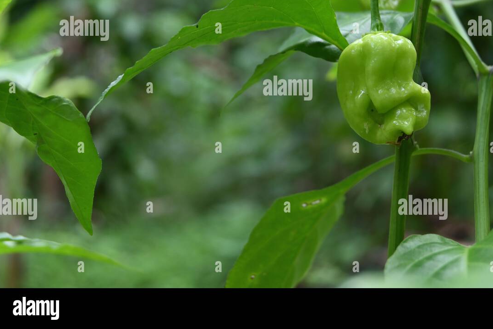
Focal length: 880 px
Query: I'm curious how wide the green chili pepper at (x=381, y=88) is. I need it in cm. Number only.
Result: 3.4
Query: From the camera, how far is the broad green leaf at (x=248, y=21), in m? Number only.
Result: 0.411
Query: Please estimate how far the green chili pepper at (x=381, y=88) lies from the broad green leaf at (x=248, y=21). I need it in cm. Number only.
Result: 6.9
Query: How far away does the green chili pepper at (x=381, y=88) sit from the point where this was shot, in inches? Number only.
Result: 15.7
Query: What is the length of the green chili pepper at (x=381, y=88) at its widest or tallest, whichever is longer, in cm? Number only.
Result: 5.0
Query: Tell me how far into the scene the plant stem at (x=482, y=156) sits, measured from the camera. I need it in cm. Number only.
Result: 41.3
